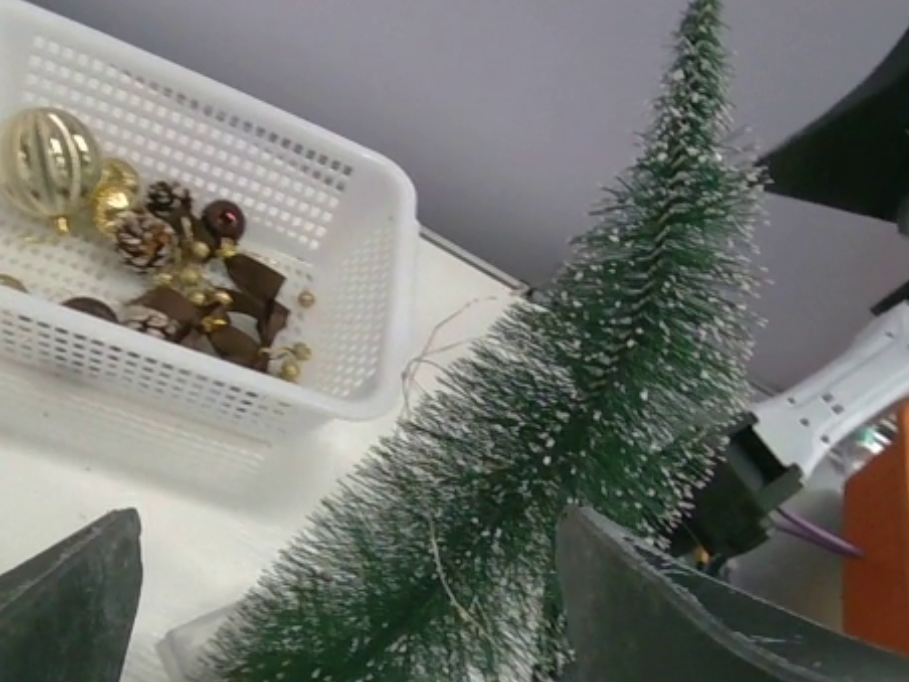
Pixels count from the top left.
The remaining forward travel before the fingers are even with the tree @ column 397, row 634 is 4.0 cm.
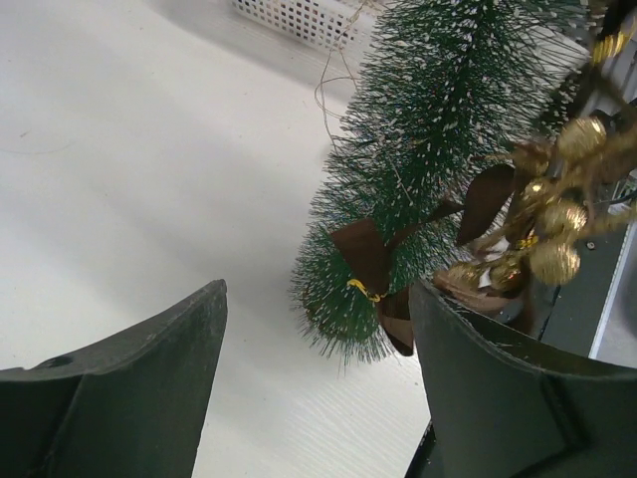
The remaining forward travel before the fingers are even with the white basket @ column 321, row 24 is 42.7 cm.
